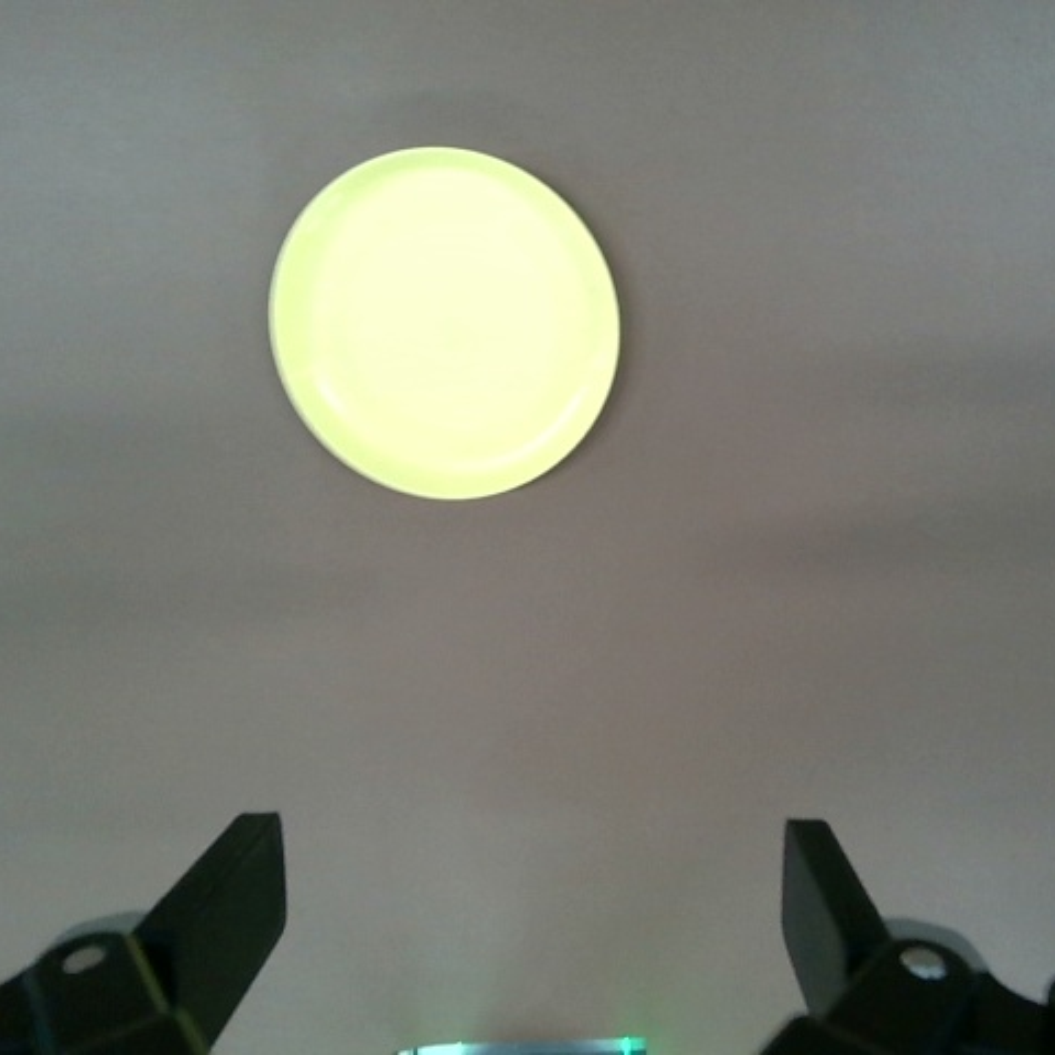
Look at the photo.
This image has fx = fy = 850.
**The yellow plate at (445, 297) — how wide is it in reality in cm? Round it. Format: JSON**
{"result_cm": 19}

